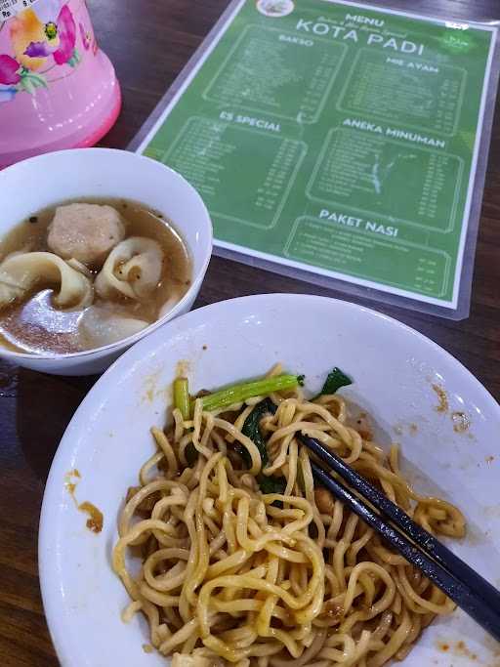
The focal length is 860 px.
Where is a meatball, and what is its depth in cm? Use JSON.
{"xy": [85, 232], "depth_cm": 41.3}
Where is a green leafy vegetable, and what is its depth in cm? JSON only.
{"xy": [248, 391], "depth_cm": 37.8}
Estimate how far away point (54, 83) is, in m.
0.449
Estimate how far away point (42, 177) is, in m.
0.419
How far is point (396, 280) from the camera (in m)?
0.447
